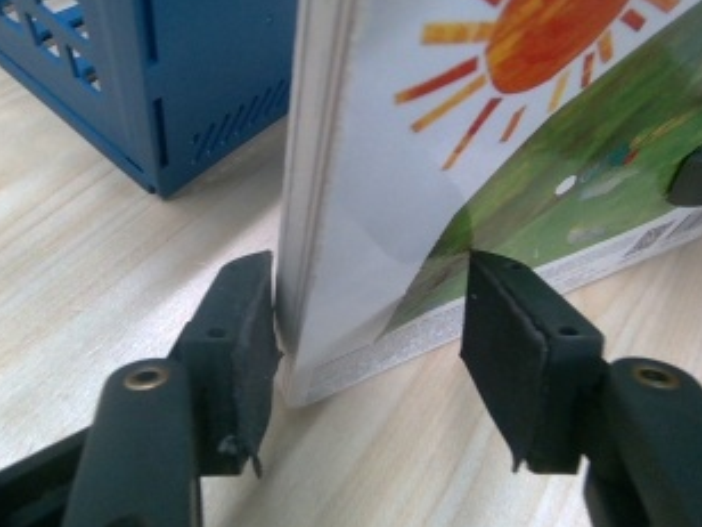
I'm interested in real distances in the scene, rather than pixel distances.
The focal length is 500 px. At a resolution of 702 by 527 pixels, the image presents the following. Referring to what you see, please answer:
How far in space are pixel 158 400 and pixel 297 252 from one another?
2.8 centimetres

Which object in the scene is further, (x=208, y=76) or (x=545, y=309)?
(x=208, y=76)

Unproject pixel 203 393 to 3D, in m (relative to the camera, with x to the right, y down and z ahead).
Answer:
(-0.021, 0.018, 0.069)

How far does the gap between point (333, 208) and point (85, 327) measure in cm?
9.7

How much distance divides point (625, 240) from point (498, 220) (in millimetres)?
93

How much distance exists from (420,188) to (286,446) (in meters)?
0.08

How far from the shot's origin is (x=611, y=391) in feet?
0.21

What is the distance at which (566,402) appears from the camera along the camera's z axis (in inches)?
2.76

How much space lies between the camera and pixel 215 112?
0.479 feet

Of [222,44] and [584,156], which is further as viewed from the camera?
[222,44]

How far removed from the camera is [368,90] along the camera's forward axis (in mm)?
54

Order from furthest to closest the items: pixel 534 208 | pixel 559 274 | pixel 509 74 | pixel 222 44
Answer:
pixel 559 274, pixel 222 44, pixel 534 208, pixel 509 74

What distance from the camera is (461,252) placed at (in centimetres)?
9.5

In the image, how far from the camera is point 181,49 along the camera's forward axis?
117 mm

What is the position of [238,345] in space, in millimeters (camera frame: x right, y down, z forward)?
(-16, 11, 68)

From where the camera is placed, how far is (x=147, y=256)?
0.470 ft

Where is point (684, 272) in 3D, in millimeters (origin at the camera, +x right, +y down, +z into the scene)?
(128, 3, 195)

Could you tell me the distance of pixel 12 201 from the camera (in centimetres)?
14.1

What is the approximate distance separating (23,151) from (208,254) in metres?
0.07

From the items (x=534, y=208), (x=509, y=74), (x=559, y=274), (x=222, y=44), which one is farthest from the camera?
(x=559, y=274)

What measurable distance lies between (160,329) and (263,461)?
0.148 feet

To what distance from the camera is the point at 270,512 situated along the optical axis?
11.8 centimetres

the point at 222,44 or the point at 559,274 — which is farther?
the point at 559,274
